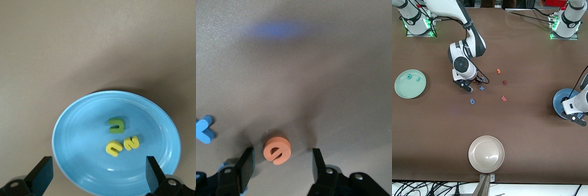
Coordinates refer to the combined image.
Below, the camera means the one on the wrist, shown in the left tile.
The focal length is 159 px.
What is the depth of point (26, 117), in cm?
26.7
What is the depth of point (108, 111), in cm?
24.4
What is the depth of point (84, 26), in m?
0.212
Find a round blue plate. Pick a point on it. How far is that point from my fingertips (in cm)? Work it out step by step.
Where the fingertips would meet: at (100, 159), depth ≈ 16.4 cm
Round blue plate: at (75, 134), depth ≈ 26.4 cm
Forward = object depth − fingertip depth = 26.4 − 16.4 = 10.0 cm
Right of the fingertips ≈ -4.7 cm
Down from the fingertips ≈ -0.4 cm
Straight-line distance = √(forward² + right² + down²) = √(10.0² + (-4.7)² + (-0.4)²) = 11.1 cm
